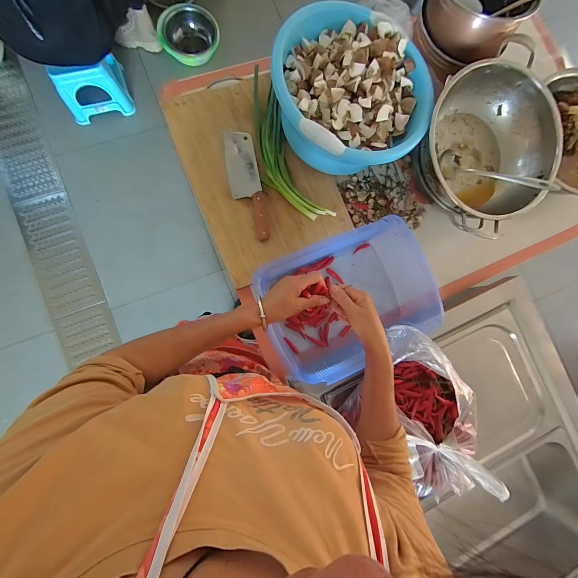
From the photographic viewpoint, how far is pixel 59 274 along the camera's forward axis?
124.7cm

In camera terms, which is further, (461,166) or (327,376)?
(461,166)

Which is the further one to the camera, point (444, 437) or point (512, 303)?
point (512, 303)

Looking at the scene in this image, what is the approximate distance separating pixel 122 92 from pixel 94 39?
243 millimetres

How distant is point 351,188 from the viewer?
713 mm

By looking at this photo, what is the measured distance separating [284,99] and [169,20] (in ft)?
4.068

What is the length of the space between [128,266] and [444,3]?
140.7 centimetres

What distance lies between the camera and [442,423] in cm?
57.1

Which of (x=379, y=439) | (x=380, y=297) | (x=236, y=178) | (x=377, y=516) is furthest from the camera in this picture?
(x=380, y=297)

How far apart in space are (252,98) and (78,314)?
119.6 cm

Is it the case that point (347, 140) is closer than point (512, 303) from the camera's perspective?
Yes

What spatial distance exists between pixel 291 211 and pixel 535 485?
3.440ft

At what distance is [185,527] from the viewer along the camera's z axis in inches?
6.61

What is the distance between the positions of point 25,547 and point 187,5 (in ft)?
5.743

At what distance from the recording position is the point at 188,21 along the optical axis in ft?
4.226

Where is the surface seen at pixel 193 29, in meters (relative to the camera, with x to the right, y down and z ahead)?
(-0.447, -1.219, 1.313)

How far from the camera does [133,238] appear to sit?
1.338m

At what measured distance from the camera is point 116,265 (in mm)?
1313

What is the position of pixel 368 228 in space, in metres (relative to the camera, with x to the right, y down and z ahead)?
(0.185, -0.141, 0.648)

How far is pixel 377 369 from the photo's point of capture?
431 millimetres

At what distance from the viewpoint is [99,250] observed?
1.296m

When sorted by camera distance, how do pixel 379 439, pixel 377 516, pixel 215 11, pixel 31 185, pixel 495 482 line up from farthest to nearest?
pixel 215 11 > pixel 31 185 > pixel 495 482 > pixel 379 439 > pixel 377 516

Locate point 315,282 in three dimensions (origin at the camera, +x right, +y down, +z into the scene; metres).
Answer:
(0.044, -0.011, 0.455)
